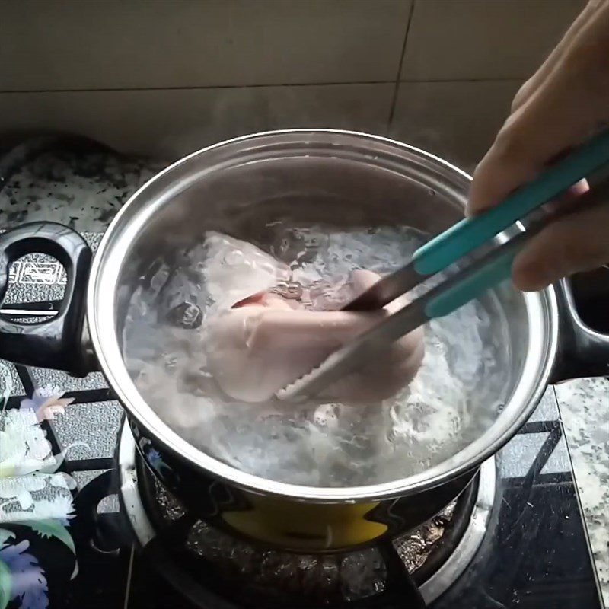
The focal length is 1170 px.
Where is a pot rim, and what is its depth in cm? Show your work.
Location: (258, 483)
Endpoints: (87, 307), (521, 425)
Apparent size = sqrt((521 - 87)^2 + (425 - 307)^2) = 450 px
True size ≈ 20.4 cm
Distance = focal length * true size / apparent size = 1170 * 20.4 / 450 = 53.0 cm
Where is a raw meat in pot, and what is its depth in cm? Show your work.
Location: (302, 346)
Endpoints: (209, 343), (422, 354)
Apparent size = sqrt((422 - 209)^2 + (354 - 343)^2) = 213 px
True size ≈ 10.6 cm
Distance = focal length * true size / apparent size = 1170 * 10.6 / 213 = 58.2 cm
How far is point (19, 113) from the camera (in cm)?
82.0
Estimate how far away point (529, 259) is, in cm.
48.8
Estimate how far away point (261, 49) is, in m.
0.793
